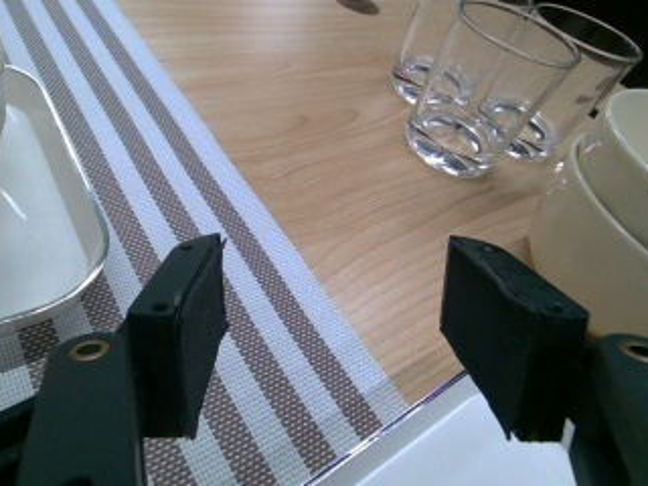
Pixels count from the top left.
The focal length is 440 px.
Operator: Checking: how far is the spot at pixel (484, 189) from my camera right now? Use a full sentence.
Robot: Measured from the camera, the spot at pixel (484, 189) is 29.2 centimetres away.
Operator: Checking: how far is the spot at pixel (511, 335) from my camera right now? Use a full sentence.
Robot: Measured from the camera, the spot at pixel (511, 335) is 7.8 centimetres away.
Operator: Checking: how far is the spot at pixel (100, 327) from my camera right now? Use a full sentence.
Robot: Measured from the camera, the spot at pixel (100, 327) is 15.7 centimetres away.
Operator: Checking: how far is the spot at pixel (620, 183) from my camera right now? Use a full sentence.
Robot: Measured from the camera, the spot at pixel (620, 183) is 17.9 centimetres away.
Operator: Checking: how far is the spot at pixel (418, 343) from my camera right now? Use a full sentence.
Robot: Measured from the camera, the spot at pixel (418, 343) is 19.6 centimetres away.
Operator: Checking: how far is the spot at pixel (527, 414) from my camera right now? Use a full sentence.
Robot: Measured from the camera, the spot at pixel (527, 414) is 7.6 centimetres away.
